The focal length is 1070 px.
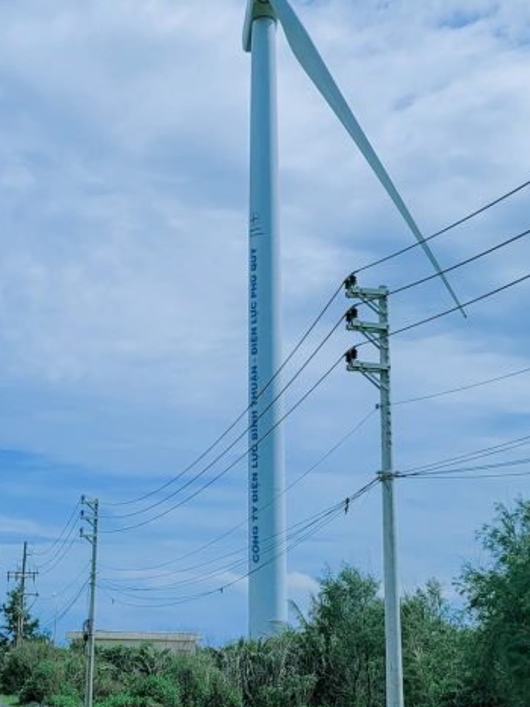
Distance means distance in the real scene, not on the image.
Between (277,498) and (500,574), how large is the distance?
34.5 feet

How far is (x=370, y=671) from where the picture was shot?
139ft

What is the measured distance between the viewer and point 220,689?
47.4 m

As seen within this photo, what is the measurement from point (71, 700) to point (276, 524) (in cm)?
1717

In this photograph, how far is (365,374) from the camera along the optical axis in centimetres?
2099

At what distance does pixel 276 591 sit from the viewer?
4216 cm

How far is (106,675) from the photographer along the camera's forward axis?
5765 cm

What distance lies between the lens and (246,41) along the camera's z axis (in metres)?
46.1

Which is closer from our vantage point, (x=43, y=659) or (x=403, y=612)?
(x=403, y=612)

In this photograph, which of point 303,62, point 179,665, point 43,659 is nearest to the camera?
point 303,62

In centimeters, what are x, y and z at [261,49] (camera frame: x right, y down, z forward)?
(-17, -1252, 4348)

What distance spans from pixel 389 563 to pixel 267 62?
27998 mm

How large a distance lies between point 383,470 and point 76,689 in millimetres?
38326

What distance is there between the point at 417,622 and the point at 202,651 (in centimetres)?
1770

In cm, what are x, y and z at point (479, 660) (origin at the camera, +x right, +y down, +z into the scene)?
(650, 937, 3428)

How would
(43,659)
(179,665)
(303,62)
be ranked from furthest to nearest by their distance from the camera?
(43,659) → (179,665) → (303,62)

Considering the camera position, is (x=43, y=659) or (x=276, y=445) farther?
(x=43, y=659)

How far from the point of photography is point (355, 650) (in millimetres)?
43136

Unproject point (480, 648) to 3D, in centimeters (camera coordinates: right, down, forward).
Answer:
(649, 893, 3397)

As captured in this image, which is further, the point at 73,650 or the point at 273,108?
the point at 73,650

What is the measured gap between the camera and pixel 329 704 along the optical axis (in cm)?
4338

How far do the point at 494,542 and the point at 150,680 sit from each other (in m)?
23.8

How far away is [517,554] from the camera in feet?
106
